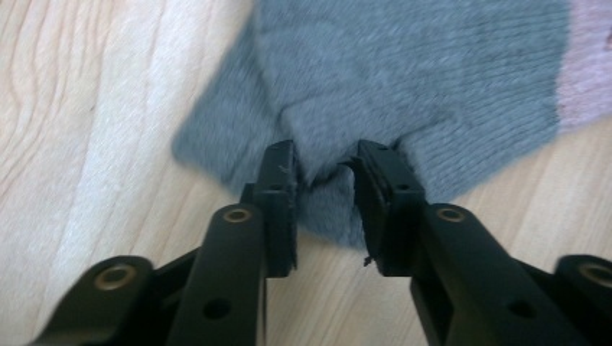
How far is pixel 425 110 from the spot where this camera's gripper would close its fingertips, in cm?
4.0

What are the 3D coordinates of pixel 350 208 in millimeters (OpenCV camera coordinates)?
(14, 11, 102)

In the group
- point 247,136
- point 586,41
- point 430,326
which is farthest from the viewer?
point 586,41

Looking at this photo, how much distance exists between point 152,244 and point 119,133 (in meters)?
0.04

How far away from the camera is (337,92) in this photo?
102mm

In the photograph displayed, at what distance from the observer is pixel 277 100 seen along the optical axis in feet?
0.33

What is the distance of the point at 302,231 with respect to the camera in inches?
4.30

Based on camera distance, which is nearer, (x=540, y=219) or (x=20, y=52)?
(x=20, y=52)

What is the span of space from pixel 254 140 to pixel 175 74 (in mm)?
41

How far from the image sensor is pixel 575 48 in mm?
121

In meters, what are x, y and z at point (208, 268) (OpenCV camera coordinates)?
(-0.018, 0.018, 0.058)

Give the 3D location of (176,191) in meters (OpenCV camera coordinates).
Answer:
(-0.046, 0.006, 0.110)

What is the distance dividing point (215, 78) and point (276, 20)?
0.098 ft

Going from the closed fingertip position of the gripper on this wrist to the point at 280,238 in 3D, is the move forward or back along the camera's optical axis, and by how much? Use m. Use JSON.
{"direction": "back", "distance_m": 0.029}

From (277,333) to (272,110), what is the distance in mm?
81

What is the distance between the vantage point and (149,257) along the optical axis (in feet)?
0.36

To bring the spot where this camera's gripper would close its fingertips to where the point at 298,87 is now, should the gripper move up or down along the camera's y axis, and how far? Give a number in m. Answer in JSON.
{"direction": "up", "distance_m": 0.023}

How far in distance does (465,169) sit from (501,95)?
3.2 cm

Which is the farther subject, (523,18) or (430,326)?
(523,18)

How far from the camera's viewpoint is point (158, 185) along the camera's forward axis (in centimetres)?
10.9

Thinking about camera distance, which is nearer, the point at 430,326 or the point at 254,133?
the point at 430,326

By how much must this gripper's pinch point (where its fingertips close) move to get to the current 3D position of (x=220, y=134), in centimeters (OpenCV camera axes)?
(-3.5, -0.9, 0.2)

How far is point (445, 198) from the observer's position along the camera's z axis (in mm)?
111

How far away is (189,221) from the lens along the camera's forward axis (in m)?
0.11

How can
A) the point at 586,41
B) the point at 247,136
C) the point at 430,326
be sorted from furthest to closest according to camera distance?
the point at 586,41 → the point at 247,136 → the point at 430,326

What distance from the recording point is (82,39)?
107mm

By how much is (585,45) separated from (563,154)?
1.73 inches
